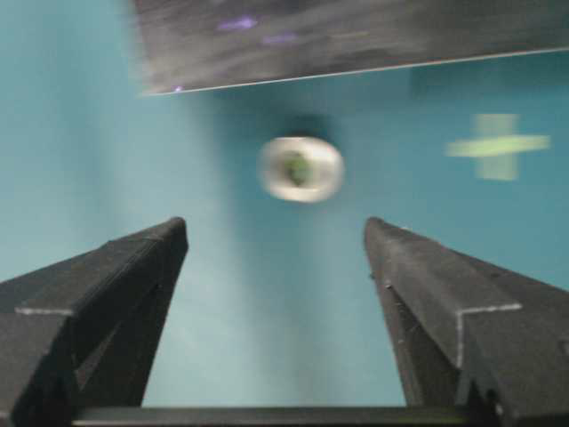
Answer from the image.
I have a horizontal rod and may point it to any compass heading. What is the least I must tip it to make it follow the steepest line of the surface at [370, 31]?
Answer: 3°
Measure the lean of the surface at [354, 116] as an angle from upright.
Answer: 90°
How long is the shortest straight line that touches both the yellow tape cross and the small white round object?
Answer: 3.8 centimeters
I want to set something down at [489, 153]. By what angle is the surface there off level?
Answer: 0°
